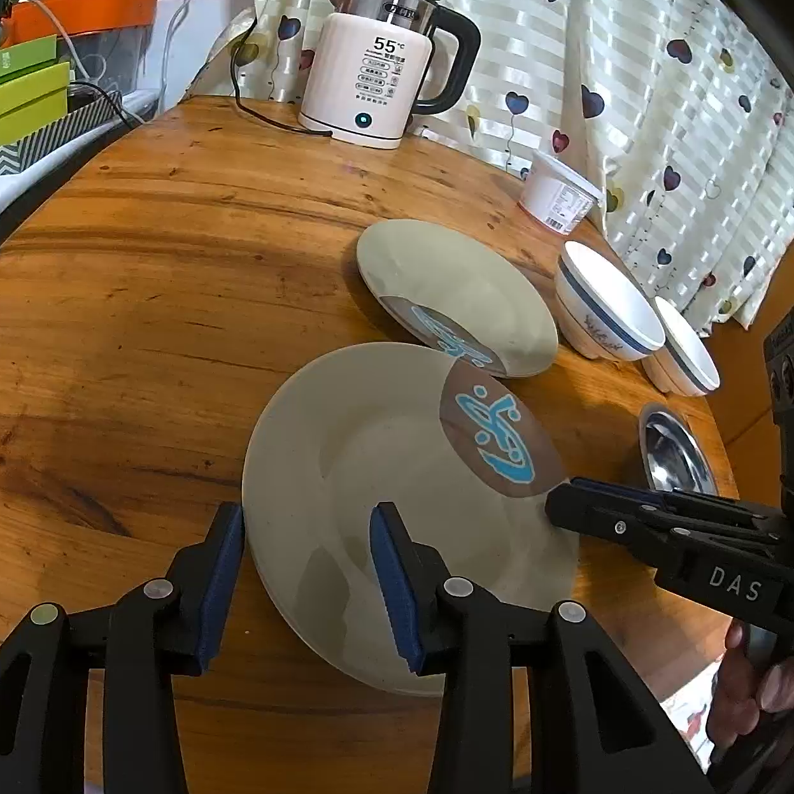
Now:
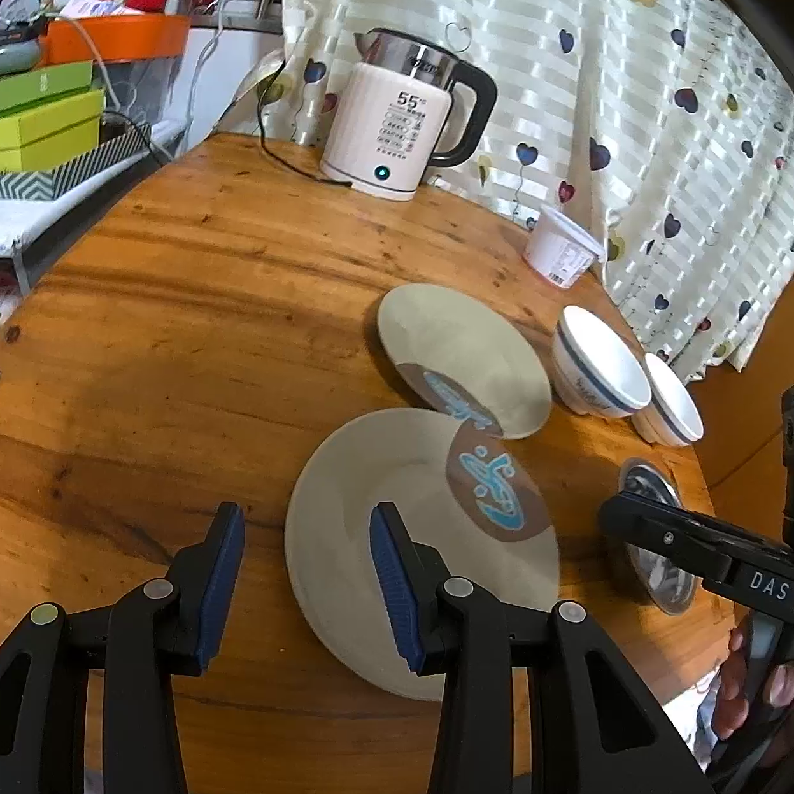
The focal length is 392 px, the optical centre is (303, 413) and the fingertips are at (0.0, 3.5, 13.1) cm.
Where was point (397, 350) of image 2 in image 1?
[379, 283]
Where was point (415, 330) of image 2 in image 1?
[400, 263]
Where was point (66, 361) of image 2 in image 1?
[19, 322]
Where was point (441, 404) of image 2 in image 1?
[432, 338]
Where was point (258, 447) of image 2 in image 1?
[218, 394]
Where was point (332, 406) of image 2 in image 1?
[304, 346]
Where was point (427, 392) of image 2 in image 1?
[415, 326]
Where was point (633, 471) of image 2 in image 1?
[652, 418]
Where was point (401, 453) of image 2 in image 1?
[387, 397]
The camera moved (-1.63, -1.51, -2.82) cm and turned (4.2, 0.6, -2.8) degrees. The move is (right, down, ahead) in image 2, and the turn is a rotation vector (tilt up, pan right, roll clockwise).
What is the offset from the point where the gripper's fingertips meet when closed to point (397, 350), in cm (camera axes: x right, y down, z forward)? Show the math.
Match in image 1: (379, 283)
Lens distortion: too large to triangulate
Depth by eye: about 24.6 cm
Right of the camera: about 6.1 cm
Down from the camera: about -4.1 cm
From the fingertips = (right, down, depth) - fingertips = (6.1, -4.1, 24.6) - (0.0, 3.5, 13.1) = (6.1, -7.6, 11.5) cm
Between the fingers? no
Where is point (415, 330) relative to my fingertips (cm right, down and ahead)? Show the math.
Match in image 1: (400, 263)
Lens distortion: too large to triangulate
Depth by eye: about 27.2 cm
Right of the camera: about 8.1 cm
Down from the camera: about -6.0 cm
From the fingertips = (right, down, depth) - fingertips = (8.1, -6.0, 27.2) - (0.0, 3.5, 13.1) = (8.1, -9.5, 14.1) cm
Between the fingers? no
